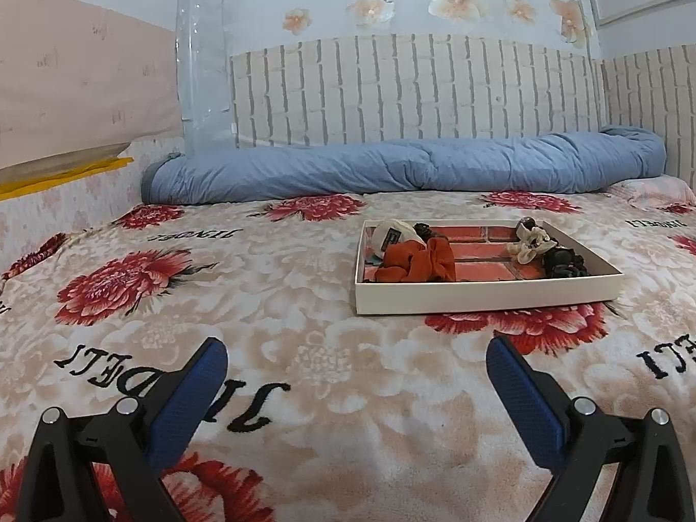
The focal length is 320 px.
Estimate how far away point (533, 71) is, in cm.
111.4
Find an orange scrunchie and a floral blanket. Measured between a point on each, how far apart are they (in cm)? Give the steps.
Orange scrunchie: at (410, 261), depth ~ 33.1 cm
Floral blanket: at (356, 453), depth ~ 16.6 cm
Offset across the image ~ 12.7 cm
Depth offset = 33.1 - 16.6 = 16.5 cm
Total distance = sqrt(offset across the image**2 + depth offset**2) = sqrt(12.7**2 + 16.5**2) = 20.8 cm
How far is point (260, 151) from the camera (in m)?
1.00
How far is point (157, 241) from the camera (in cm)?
62.0
